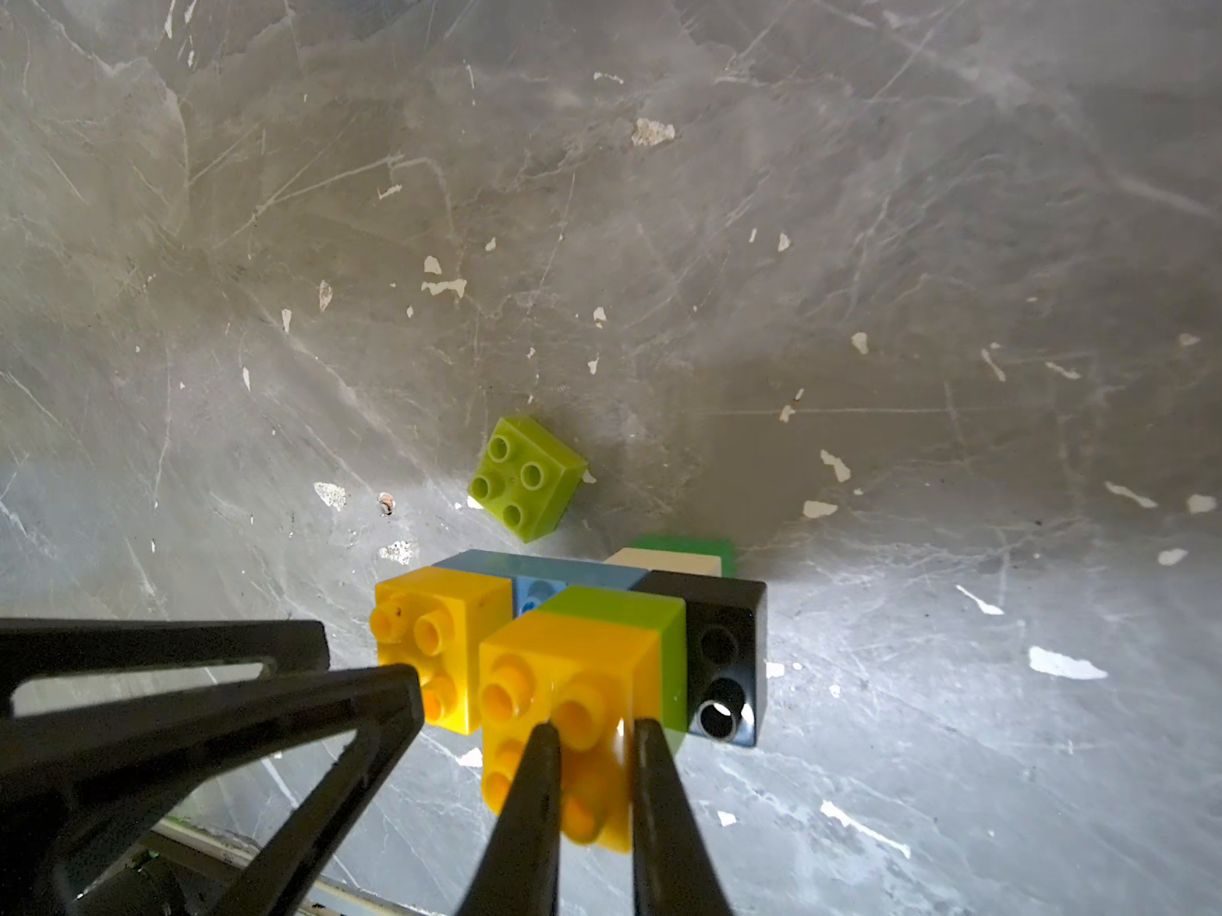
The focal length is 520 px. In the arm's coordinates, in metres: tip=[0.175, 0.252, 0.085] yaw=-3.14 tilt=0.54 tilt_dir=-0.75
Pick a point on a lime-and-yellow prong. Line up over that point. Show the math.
Lime-and-yellow prong: pixel (574, 694)
Where the gripper would land: (593, 748)
Gap right in the picture ≈ 0.001 m
Gap up in the picture ≈ 0.015 m
Picture right, in the arm's axes = (cos(yaw), sin(yaw)) = (cos(-3.14), sin(-3.14)) = (-1.000, -0.002)
Picture up, in the arm's axes = (-sin(yaw), cos(yaw)) = (0.002, -1.000)
Move = gap right × picture right + gap up × picture up = 0.001 × (-1.000, -0.002) + 0.015 × (0.002, -1.000) = (-0.001, -0.015) m
Target = tip + move = (0.175, 0.252) + (-0.001, -0.015) = (0.174, 0.237) m
Length of the move = √((-0.001)² + (-0.015)²) = 0.015 m
Lined up before the move (within 0.02 m)? 0.015 < 0.02, so yes
